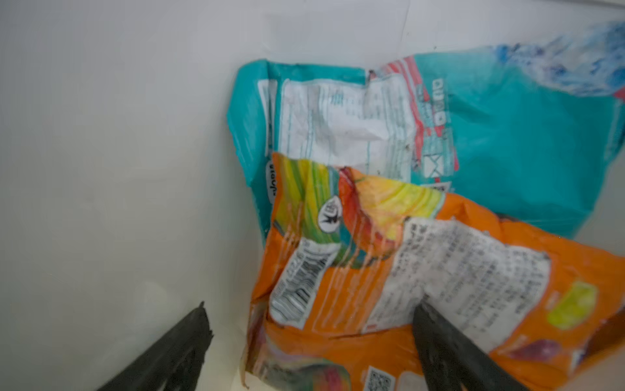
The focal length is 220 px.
Q1. In the wrist camera, up or down from the end effector centerline, how far is the teal packet seen at (x=507, y=136)? In meters, please.
A1. 0.069m up.

Q2. What would it take, sideways and vertically, for the arm to point at the orange packet seen at (x=422, y=271)? In meters, please.
A2. It needs 0.037m right and 0.033m up.

Q3. Would the teal packet seen at (x=507, y=136) remain out ahead of the end effector after it moves 0.04m forward? Return a boolean.
A3. false

Q4. what's the side-to-side gap from the fingers to the teal packet seen at (x=507, y=136)
In meters, please.
A4. Looks like 0.074m right.

